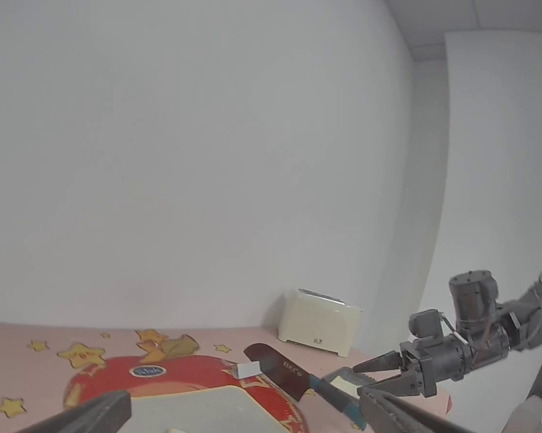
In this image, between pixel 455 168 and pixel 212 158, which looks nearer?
pixel 212 158

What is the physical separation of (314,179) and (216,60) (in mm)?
246

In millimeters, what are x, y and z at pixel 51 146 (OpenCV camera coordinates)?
(-341, -132, 315)

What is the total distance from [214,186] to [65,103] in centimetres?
27.3

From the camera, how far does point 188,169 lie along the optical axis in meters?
0.39

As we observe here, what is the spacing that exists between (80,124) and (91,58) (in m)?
0.10

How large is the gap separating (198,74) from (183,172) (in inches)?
5.91

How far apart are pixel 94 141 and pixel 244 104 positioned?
0.774 ft

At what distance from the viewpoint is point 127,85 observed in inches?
12.72

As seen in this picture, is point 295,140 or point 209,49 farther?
point 295,140

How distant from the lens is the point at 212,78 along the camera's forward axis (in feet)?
1.15

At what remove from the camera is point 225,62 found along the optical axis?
0.35m

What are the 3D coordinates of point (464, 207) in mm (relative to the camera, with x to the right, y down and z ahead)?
(461, -40, 538)

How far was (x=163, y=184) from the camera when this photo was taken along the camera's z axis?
39.5 cm

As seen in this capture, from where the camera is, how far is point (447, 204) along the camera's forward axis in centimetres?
53.1

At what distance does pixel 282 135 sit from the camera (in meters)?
0.41

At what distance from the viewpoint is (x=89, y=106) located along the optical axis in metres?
0.32

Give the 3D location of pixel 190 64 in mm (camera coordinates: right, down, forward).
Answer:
(-107, -224, 335)

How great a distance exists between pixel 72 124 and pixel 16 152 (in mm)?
118

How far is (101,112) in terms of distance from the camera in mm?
325
